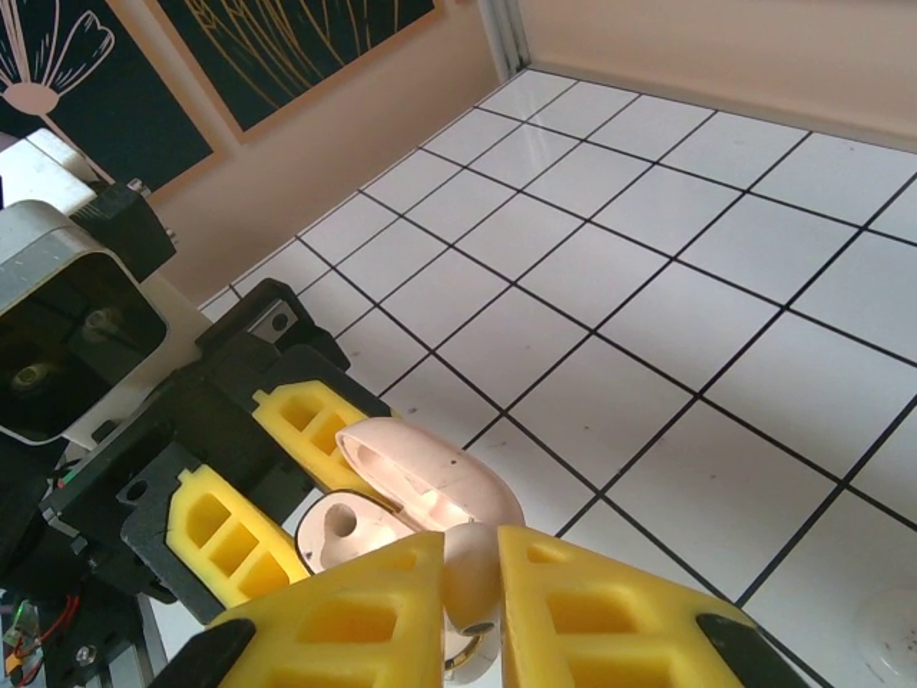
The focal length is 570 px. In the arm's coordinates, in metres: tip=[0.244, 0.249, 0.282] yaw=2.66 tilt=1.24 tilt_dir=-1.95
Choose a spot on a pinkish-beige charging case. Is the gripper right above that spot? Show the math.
Pinkish-beige charging case: at (437, 486)
Where the gripper would land: (470, 559)
Gap right in the picture ≈ -0.009 m
Gap up in the picture ≈ 0.020 m
Picture right, in the arm's axes = (cos(yaw), sin(yaw)) = (cos(2.66), sin(2.66)) = (-0.886, 0.463)
Picture up, in the arm's axes = (-sin(yaw), cos(yaw)) = (-0.463, -0.886)
Move = gap right × picture right + gap up × picture up = -0.009 × (-0.886, 0.463) + 0.020 × (-0.463, -0.886) = (-0.001, -0.022) m
Goal = tip + move = (0.244, 0.249) + (-0.001, -0.022) = (0.243, 0.227) m
Distance to move = √((-0.001)² + (-0.022)²) = 0.022 m
Lined up (within 0.02 m)? 0.022 ≥ 0.02, so no
